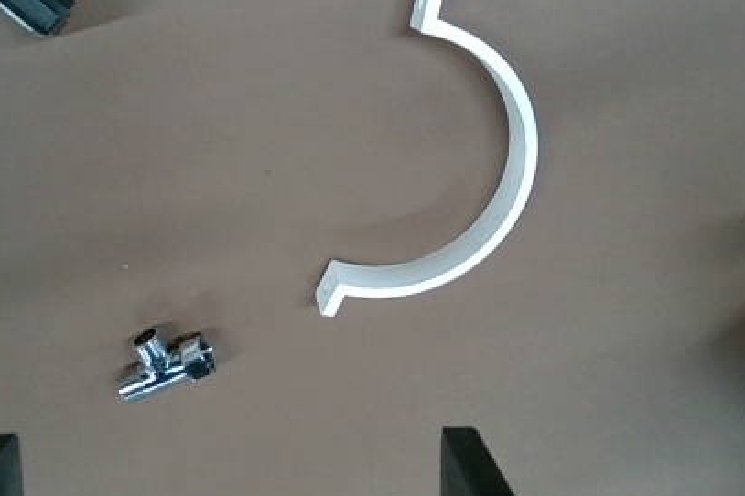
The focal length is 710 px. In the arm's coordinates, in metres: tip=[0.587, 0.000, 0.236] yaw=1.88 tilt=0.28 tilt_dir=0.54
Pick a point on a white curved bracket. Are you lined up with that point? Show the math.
White curved bracket: at (367, 280)
Going straight down, the gripper lands at: (230, 139)
Offset right in the image ~ 0.074 m
Offset up in the image ~ -0.086 m
Image right, in the arm's axes = (cos(yaw), sin(yaw)) = (cos(1.88), sin(1.88)) = (-0.304, 0.953)
Image up, in the arm's axes = (-sin(yaw), cos(yaw)) = (-0.953, -0.304)
Move = offset right * image right + offset up * image up = 0.074 * (-0.304, 0.953) + (-0.086) * (-0.953, -0.304) = (0.059, 0.097) m
Goal = tip + move = (0.587, 0.000) + (0.059, 0.097) = (0.646, 0.097) m
Length of the move = sqrt(0.059**2 + 0.097**2) = 0.114 m
Lined up (within 0.02 m)? 0.114 >= 0.02, so no
